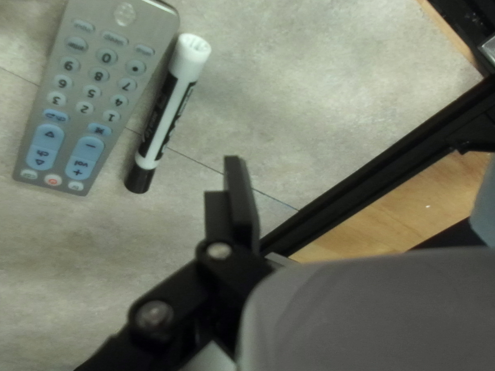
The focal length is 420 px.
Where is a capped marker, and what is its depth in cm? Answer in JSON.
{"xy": [166, 112], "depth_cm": 24.3}
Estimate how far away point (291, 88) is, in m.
0.259
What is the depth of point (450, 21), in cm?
23.1
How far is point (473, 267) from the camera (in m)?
0.079
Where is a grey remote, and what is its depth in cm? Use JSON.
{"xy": [99, 82], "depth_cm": 21.3}
